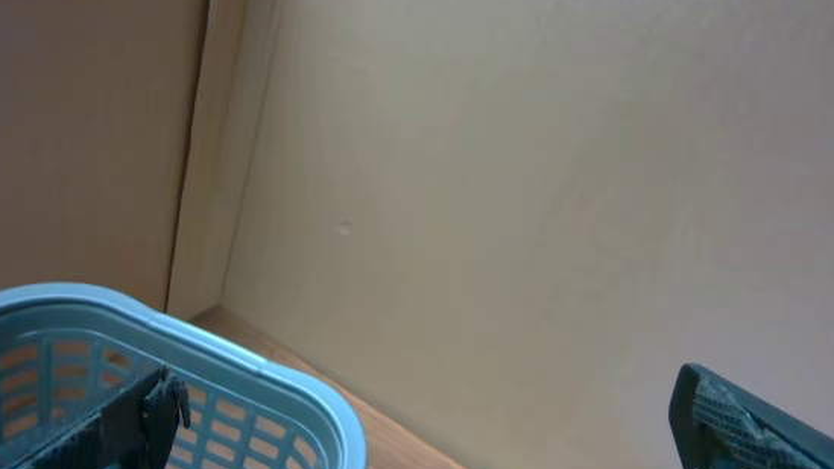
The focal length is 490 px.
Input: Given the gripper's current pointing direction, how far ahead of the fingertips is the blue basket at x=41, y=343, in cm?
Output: 22.7
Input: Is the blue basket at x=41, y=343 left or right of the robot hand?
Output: left
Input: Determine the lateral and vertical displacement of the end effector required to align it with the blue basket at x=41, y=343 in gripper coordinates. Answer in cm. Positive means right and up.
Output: (-29.9, -18.3)
